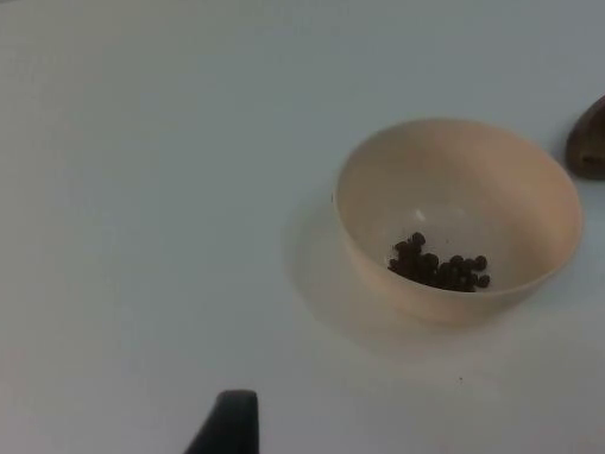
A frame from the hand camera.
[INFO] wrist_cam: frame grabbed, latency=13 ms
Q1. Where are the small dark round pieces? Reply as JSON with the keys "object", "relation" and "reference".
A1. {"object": "small dark round pieces", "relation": "in", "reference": "bowl"}

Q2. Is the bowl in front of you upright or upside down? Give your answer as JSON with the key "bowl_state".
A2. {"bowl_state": "upright"}

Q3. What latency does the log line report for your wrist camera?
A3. 13 ms

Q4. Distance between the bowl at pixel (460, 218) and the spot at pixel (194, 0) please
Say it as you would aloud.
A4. thirty-five centimetres

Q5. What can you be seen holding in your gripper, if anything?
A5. Nothing that can be seen

